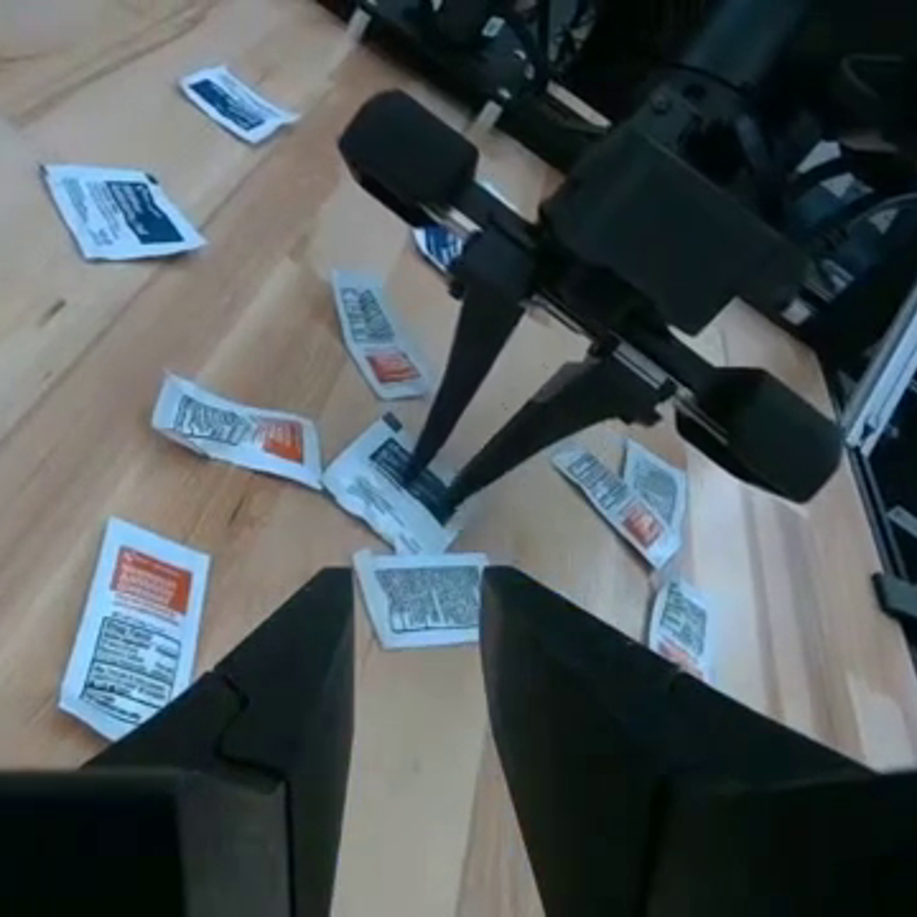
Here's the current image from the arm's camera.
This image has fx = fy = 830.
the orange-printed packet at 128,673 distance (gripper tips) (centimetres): 12
